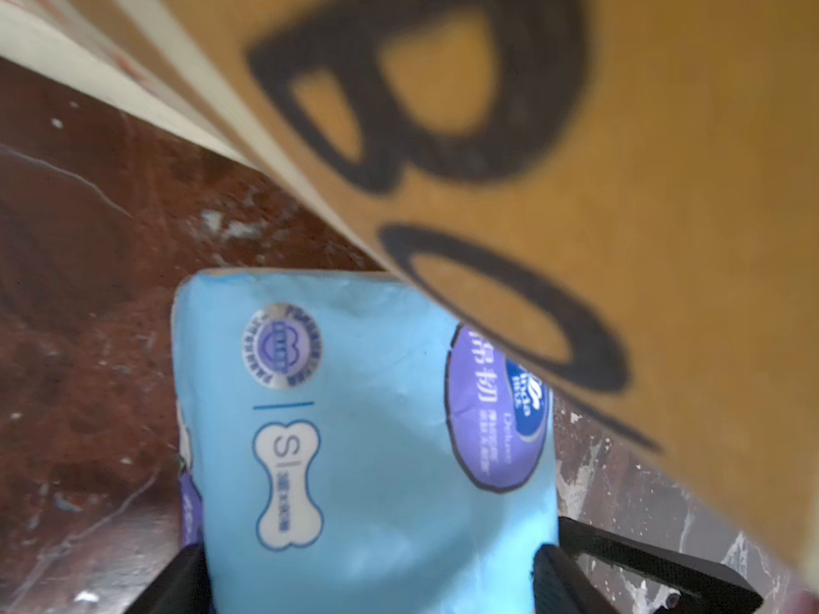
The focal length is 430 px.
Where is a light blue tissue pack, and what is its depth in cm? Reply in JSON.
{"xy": [363, 573], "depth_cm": 8.7}
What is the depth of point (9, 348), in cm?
10.6
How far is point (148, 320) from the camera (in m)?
0.121
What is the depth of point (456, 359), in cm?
10.1
